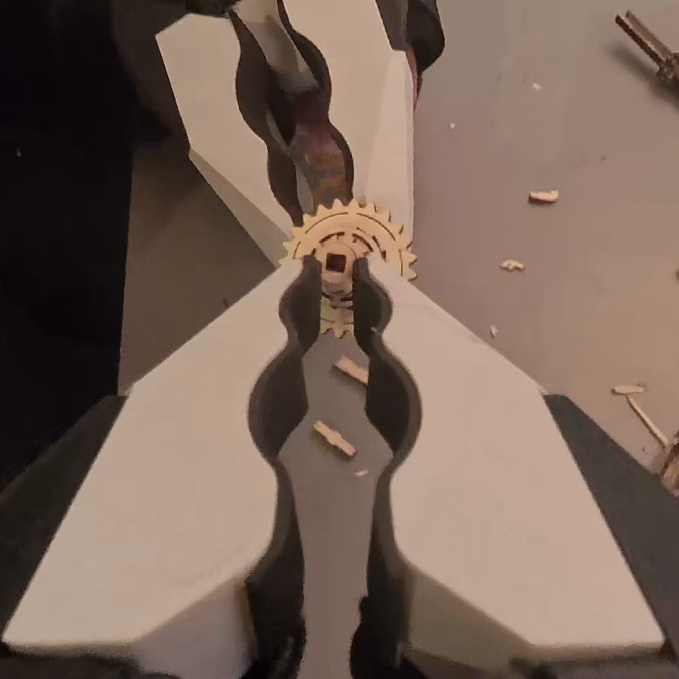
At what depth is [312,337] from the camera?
127 millimetres

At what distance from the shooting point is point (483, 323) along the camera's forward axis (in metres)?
0.258

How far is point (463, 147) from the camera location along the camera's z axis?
11.92 inches

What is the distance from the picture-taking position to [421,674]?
0.202 metres

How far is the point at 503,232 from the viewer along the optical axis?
0.277 metres

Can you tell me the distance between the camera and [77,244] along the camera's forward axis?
317 millimetres

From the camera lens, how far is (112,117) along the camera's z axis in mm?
331

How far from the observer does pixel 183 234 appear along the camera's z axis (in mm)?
301

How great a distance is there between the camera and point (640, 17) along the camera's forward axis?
0.328 metres
